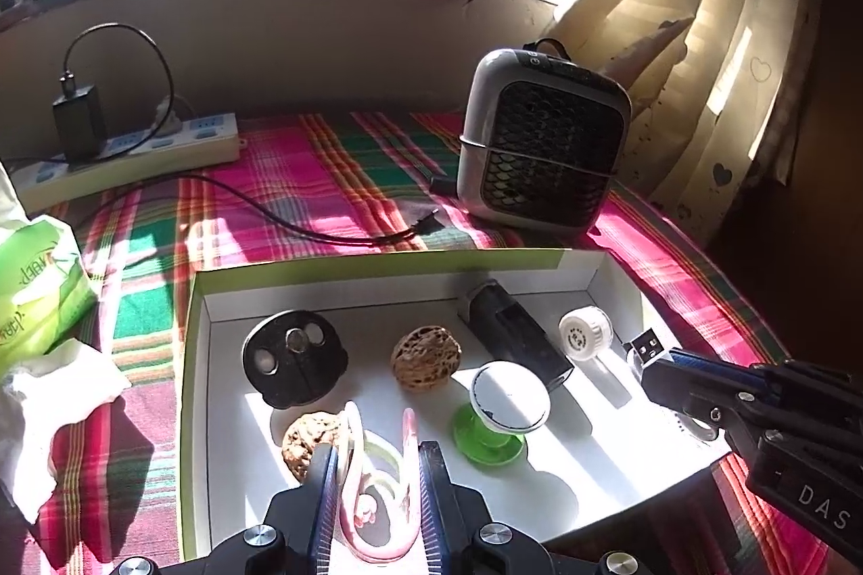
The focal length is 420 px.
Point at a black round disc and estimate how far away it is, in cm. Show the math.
Pixel: (295, 358)
Endpoints: (271, 316), (315, 400)
Apparent size = √((315 - 271)² + (400 - 316)²) = 95 px
Actual size ≈ 4.1 cm
Distance = focal length · actual size / apparent size = 420 · 4.1 / 95 = 18.1 cm
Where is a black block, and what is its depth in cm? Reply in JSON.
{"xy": [513, 329], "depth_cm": 19.5}
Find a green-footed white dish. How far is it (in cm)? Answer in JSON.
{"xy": [502, 409], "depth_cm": 15.1}
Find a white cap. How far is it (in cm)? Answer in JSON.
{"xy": [585, 332], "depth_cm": 19.9}
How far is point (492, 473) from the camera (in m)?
0.167
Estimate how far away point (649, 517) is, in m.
0.157
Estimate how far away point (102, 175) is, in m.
0.288
